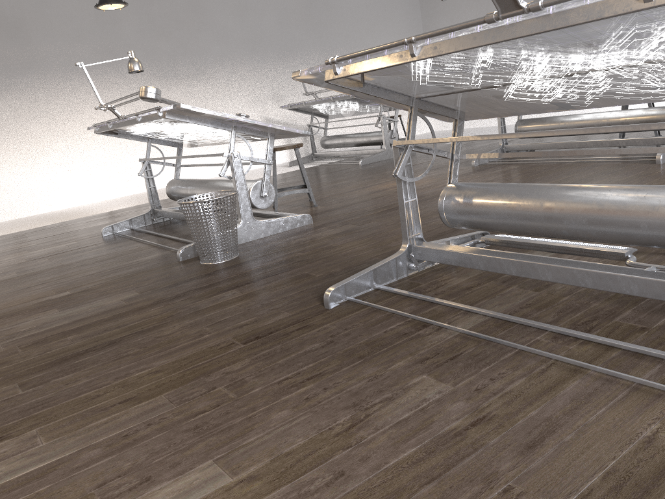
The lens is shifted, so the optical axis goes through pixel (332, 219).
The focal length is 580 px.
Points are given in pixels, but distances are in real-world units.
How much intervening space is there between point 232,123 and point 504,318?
2.30 m

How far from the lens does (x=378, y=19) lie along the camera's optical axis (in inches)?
421

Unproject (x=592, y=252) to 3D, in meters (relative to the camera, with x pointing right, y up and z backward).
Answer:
(0.99, -0.13, -2.19)

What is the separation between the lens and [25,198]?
7430 millimetres

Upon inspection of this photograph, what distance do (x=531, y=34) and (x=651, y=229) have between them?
771 mm

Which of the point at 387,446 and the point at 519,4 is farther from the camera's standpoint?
the point at 519,4

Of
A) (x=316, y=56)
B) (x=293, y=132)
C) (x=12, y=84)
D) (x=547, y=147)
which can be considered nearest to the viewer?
(x=293, y=132)

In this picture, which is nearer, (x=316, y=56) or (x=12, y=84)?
(x=12, y=84)

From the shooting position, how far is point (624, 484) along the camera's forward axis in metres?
1.05

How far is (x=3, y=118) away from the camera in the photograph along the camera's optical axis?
723 cm

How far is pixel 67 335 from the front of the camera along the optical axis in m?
2.40

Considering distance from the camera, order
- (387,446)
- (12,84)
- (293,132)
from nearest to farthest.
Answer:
(387,446) → (293,132) → (12,84)

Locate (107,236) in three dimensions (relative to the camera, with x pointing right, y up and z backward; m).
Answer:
(-1.89, -0.14, -4.83)

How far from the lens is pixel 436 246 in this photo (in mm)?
2354

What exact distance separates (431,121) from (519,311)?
10.1 metres

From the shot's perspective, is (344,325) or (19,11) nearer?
(344,325)

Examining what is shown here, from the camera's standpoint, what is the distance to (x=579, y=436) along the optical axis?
47.7 inches

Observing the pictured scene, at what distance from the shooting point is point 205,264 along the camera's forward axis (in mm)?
3267

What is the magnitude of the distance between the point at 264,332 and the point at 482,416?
3.12 feet

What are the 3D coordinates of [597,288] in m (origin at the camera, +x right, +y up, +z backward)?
(0.83, -0.21, -1.79)

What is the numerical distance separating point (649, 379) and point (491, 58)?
976mm

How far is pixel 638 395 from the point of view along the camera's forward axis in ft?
4.36

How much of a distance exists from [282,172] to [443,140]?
6054mm
